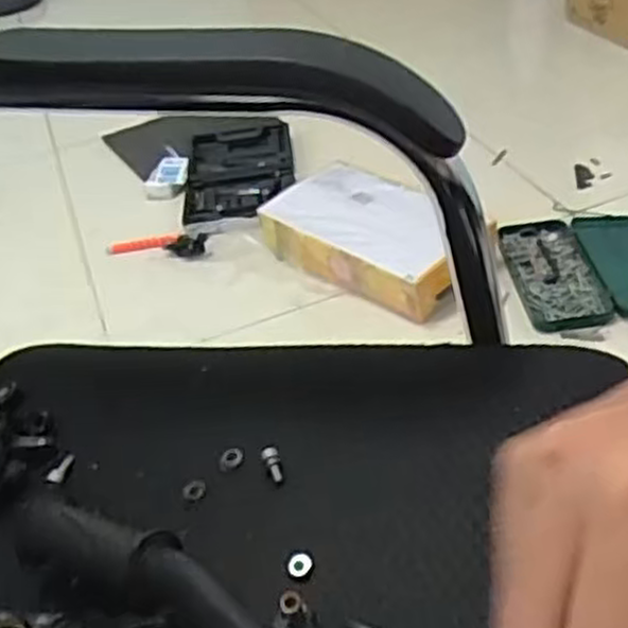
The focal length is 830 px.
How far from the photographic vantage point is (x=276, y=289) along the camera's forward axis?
1.334m

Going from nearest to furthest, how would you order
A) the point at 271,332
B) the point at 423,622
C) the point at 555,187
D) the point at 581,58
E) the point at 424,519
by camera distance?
the point at 423,622
the point at 424,519
the point at 271,332
the point at 555,187
the point at 581,58

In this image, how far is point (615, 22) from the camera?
191.9 centimetres

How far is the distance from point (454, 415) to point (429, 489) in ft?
0.171

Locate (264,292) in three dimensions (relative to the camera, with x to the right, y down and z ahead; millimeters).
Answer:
(-78, -36, 1334)

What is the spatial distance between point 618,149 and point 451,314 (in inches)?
23.44

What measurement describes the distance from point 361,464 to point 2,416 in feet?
0.702

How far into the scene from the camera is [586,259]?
4.219ft

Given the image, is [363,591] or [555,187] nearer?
[363,591]

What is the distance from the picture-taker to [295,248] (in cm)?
134.8

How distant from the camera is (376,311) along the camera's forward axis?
1.264m

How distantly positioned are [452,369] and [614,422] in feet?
0.938

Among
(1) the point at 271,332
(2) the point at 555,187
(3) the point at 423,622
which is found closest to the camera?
(3) the point at 423,622

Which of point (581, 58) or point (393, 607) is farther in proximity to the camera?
point (581, 58)

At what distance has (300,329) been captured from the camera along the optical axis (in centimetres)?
128.2

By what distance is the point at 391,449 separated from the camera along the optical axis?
0.463 meters

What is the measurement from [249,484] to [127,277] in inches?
38.33

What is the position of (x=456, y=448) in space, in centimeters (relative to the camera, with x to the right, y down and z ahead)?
(7.8, 7.2, 45.3)

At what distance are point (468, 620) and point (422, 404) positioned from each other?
5.26 inches

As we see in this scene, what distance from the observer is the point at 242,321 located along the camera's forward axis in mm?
1303

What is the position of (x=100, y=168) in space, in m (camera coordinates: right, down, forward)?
(-0.400, -0.274, 1.554)

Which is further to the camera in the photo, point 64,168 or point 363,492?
point 64,168

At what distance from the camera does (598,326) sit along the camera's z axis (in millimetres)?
1177
